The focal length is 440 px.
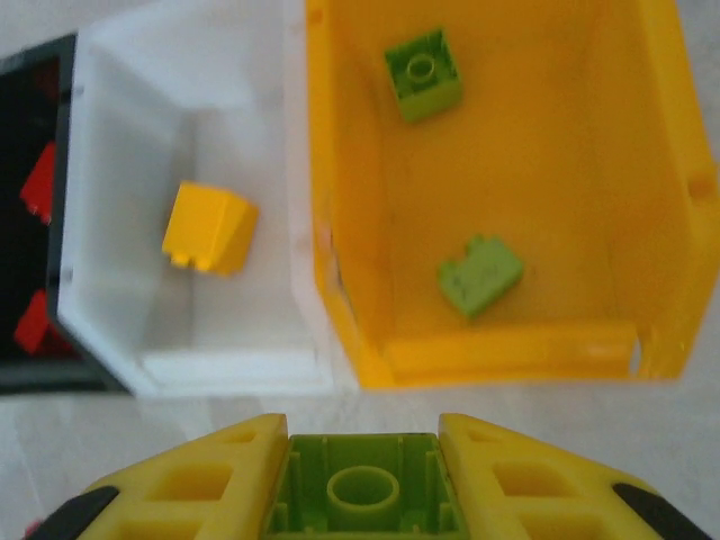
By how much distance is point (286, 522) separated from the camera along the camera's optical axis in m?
0.074

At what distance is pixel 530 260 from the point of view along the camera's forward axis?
8.02 inches

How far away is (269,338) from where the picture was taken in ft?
0.794

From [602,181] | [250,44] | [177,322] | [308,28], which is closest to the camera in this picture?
[308,28]

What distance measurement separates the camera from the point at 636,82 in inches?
5.68

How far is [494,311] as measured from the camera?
205 millimetres

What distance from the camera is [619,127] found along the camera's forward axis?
165 mm

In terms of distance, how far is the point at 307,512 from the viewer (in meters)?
0.089

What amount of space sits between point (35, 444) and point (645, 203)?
364 mm

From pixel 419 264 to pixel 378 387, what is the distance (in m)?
0.065

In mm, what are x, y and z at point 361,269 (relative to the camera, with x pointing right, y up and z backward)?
(3, 1, -172)

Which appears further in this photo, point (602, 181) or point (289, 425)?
point (289, 425)

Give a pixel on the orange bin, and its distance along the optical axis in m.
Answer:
(563,169), 0.205 m

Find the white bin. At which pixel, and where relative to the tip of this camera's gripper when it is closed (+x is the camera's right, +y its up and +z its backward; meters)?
(225, 124), offset (-0.081, 0.126, -0.178)

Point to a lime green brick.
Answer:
(362,493)

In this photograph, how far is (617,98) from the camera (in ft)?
0.538

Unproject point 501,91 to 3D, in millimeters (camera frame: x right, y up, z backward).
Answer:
(73, 90, -219)

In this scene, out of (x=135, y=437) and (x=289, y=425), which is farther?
(x=135, y=437)

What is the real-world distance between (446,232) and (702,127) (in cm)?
10.9
